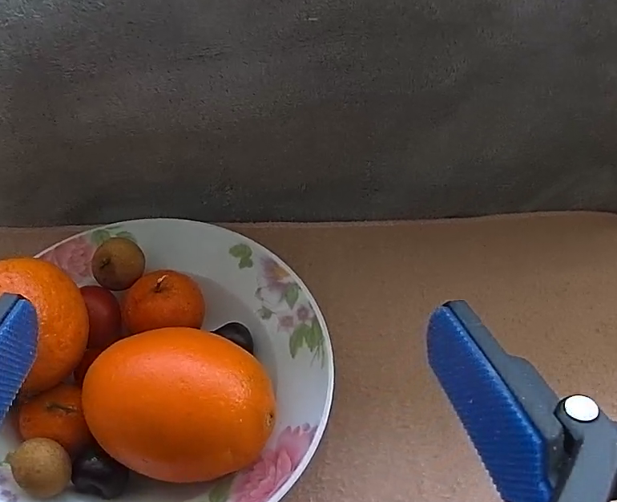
Prompt: Give me the depth of the grey towel-covered ledge at (x=227, y=43).
A: 17 inches B: 8 inches C: 2 inches D: 4 inches
Response: B

Prompt: What is the depth value of the floral white bowl at (x=291, y=292)?
A: 9 inches B: 5 inches
Response: A

Prompt: Compare the depth of the spot at pixel (x=61, y=376) and the spot at pixel (x=385, y=298); which is closer to the camera?
A: the spot at pixel (x=385, y=298) B: the spot at pixel (x=61, y=376)
Response: B

Prompt: Estimate the distance that separates the grey towel-covered ledge at (x=227, y=43) and the floral white bowl at (x=291, y=292).
A: 3 inches B: 5 inches C: 8 inches D: 1 inch
Response: B

Prompt: Is the spot at pixel (x=553, y=370) further back in the scene than the spot at pixel (x=548, y=241)?
A: No B: Yes
Response: A

